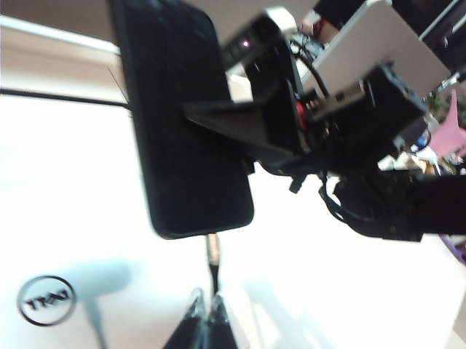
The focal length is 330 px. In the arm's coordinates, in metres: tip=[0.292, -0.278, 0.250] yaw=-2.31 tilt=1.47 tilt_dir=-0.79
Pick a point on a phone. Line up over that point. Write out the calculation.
Phone: at (182, 116)
Going straight down, the gripper lands: below the picture
Offset right in the picture ≈ -0.022 m
Offset up in the picture ≈ 0.133 m
Picture right, in the arm's axes = (cos(yaw), sin(yaw)) = (cos(-2.31), sin(-2.31)) = (-0.674, -0.739)
Picture up, in the arm's axes = (-sin(yaw), cos(yaw)) = (0.739, -0.674)
Move = offset right · picture right + offset up · picture up = -0.022 · (-0.674, -0.739) + 0.133 · (0.739, -0.674) = (0.113, -0.073) m
New position = tip + move = (0.292, -0.278) + (0.113, -0.073) = (0.405, -0.351) m
Length of the move = √(0.113² + (-0.073)²) = 0.135 m
Lined up before the move (within 0.02 m)? 0.135 ≥ 0.02, so no
